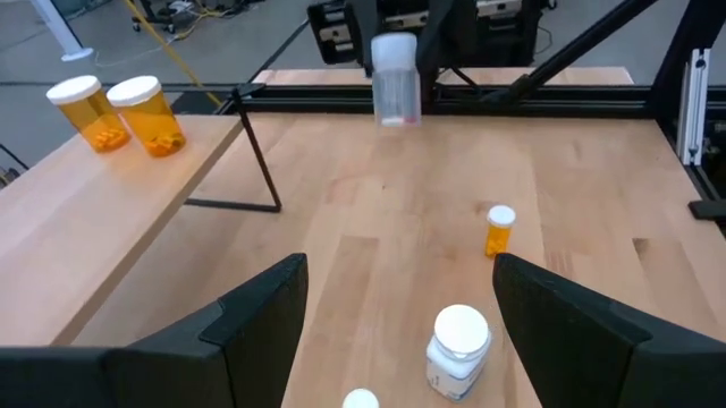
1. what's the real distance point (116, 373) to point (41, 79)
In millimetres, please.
Roughly 4351mm
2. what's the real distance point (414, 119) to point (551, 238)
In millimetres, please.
Roughly 255mm
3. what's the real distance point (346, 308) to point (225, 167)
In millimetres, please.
Roughly 337mm
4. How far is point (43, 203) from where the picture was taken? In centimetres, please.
Roughly 33.0cm
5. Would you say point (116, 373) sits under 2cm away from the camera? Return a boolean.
False
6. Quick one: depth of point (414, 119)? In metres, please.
Roughly 0.258m
